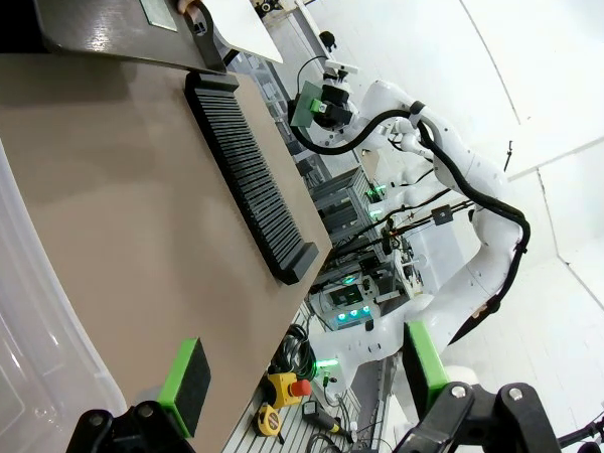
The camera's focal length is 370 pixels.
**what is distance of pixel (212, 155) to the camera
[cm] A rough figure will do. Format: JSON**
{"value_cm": 70}

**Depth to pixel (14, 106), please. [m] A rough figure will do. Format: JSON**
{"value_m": 0.32}

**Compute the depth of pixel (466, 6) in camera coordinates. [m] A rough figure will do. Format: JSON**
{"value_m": 3.21}

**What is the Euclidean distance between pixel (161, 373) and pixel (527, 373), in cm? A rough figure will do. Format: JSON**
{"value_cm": 343}

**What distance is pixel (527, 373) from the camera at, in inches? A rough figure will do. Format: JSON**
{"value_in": 106}

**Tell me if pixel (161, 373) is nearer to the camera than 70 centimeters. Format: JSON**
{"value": true}

